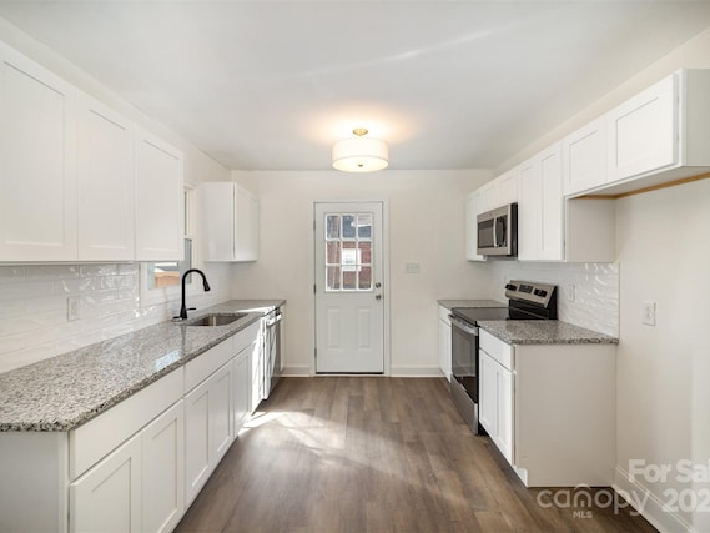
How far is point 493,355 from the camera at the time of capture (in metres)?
2.57

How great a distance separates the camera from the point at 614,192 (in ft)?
6.84

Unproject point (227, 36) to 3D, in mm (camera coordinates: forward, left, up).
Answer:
(1705, 578, 1043)

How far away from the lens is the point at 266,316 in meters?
3.47

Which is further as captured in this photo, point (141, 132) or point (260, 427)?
point (260, 427)

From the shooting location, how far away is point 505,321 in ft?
9.25

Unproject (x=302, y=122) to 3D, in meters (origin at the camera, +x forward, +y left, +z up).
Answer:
(2.78, 0.39, 1.06)

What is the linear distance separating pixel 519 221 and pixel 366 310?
2064 millimetres

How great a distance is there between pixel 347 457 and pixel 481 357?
1207 millimetres

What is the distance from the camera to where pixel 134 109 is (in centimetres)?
250

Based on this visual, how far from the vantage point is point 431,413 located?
10.9ft

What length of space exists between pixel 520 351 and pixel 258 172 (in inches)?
135

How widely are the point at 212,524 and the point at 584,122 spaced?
10.9 feet

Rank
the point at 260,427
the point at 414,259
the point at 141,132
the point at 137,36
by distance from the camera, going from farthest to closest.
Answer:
the point at 414,259, the point at 260,427, the point at 141,132, the point at 137,36

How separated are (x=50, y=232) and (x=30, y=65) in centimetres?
60

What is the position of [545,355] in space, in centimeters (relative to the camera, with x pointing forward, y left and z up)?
(224, -115, -53)

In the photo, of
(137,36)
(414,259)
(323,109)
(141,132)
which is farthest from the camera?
(414,259)

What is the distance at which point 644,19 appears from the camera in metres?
1.58

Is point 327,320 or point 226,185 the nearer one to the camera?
point 226,185

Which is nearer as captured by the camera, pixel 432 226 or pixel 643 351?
pixel 643 351

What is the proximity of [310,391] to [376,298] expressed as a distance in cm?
126

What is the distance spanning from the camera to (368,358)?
14.4ft

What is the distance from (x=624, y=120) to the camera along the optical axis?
5.68ft
